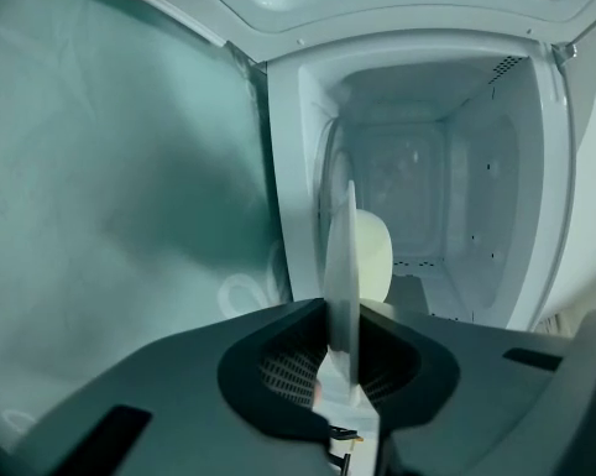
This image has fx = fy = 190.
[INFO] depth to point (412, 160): 0.297m
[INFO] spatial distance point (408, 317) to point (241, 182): 0.142m
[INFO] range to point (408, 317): 0.069m
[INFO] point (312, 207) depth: 0.149m
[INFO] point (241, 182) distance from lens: 0.144m
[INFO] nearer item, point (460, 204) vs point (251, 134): point (251, 134)
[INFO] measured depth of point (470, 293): 0.195m
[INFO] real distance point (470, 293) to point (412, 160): 0.260m
